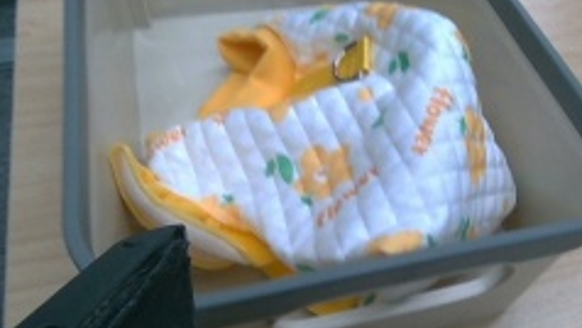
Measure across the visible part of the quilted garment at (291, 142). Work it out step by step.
True span ~ 14.1 cm
Edges: (118, 177), (478, 105)
Span in the image = sqrt((478 - 118)**2 + (177 - 105)**2) = 367 px
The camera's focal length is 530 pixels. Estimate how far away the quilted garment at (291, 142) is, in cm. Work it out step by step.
Depth = focal length * true span / span in the image = 530 * 14.1 / 367 = 20.4 cm
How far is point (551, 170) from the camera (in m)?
0.233
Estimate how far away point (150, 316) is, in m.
0.080
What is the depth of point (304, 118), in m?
0.226
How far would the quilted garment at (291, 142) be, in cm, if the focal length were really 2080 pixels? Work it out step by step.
Depth = focal length * true span / span in the image = 2080 * 14.1 / 367 = 79.9 cm
